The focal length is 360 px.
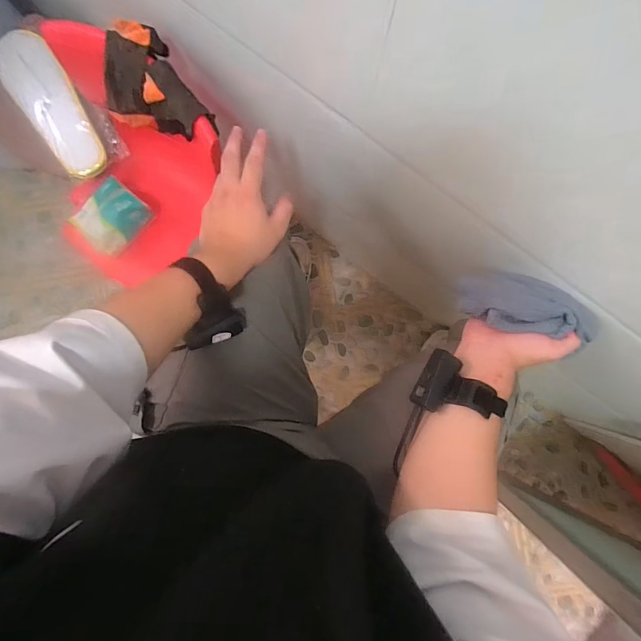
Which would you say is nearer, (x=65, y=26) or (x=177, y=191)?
(x=65, y=26)

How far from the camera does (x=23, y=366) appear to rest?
25.5 centimetres

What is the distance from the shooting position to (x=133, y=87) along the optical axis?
0.49 m

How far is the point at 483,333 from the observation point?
0.45 m

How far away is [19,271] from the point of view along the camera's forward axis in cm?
96.6

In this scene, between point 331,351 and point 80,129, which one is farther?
point 331,351

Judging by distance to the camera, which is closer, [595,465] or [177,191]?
[177,191]

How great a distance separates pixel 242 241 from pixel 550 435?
103.5 cm

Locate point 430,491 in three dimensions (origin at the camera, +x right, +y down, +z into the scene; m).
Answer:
(0.118, 0.185, 0.389)

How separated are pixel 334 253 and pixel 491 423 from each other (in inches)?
26.01

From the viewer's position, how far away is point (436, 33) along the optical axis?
25.8cm

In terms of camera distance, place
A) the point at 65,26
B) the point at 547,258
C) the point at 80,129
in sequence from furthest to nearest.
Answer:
the point at 80,129 → the point at 65,26 → the point at 547,258

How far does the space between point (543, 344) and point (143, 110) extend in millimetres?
621

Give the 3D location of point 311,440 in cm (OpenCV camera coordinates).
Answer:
(-1.2, 16.5, 49.4)

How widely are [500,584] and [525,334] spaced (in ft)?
0.86

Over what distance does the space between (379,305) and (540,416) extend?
1.784 ft

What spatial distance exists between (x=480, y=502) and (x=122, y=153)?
2.635 ft

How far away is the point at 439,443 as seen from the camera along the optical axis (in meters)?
0.41

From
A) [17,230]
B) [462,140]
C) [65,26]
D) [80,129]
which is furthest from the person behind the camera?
[17,230]

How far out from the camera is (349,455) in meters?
0.49

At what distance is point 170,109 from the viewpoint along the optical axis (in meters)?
0.49

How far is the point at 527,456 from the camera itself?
102.3 cm

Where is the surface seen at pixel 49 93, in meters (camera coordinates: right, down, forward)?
(-0.480, -0.403, 0.639)
